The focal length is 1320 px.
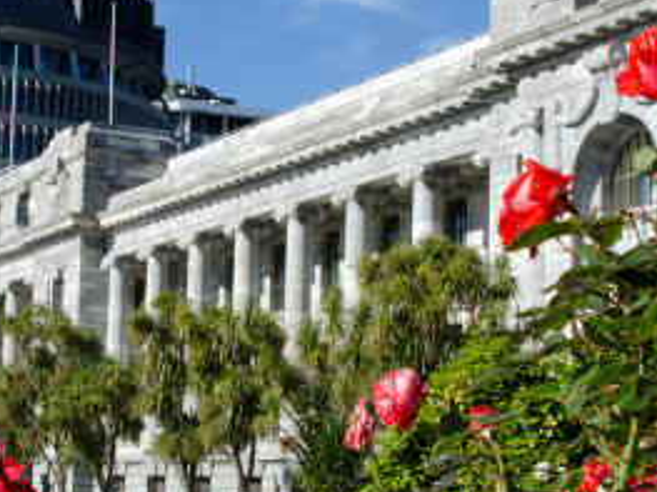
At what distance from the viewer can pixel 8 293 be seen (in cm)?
6009

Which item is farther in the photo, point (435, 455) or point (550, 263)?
point (550, 263)

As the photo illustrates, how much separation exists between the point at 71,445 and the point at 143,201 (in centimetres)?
1326

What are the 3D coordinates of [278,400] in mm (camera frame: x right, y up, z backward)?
(-1143, -3540, -30018)

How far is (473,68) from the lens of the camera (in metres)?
35.0

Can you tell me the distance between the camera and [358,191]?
135ft

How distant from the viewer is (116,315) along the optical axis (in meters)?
52.0

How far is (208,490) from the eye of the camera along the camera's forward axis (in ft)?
153

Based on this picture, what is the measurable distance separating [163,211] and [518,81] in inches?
818

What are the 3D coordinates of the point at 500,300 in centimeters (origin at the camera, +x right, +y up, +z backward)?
(375, -121, -2901)

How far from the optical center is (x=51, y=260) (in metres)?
56.0

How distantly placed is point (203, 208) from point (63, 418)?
1175 cm

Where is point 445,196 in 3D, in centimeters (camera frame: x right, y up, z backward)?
(346, 147, -3953)

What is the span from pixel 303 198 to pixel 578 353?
38.6m

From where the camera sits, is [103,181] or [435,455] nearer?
[435,455]

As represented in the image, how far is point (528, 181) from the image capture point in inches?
173

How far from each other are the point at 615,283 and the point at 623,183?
26.5 m

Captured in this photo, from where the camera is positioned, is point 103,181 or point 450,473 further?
point 103,181

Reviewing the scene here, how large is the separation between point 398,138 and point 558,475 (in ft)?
110

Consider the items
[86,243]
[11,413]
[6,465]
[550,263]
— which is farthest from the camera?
[86,243]

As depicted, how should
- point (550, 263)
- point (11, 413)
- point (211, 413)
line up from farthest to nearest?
point (11, 413), point (211, 413), point (550, 263)

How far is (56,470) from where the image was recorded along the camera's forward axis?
1792 inches

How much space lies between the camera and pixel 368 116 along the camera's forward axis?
40.4 m
